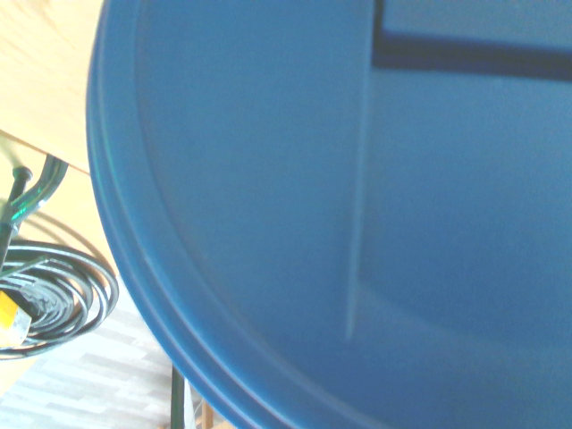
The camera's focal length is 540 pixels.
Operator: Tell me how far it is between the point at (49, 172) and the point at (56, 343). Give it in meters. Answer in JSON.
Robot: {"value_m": 0.31}
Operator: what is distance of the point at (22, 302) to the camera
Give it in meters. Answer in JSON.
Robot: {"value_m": 0.67}
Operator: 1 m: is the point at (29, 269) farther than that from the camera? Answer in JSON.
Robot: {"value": false}
